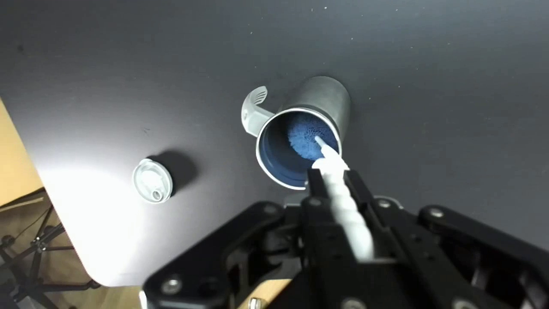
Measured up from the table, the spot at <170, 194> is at 1.6 cm.
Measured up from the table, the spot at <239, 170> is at 0.0 cm.
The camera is 52.4 cm above the table.
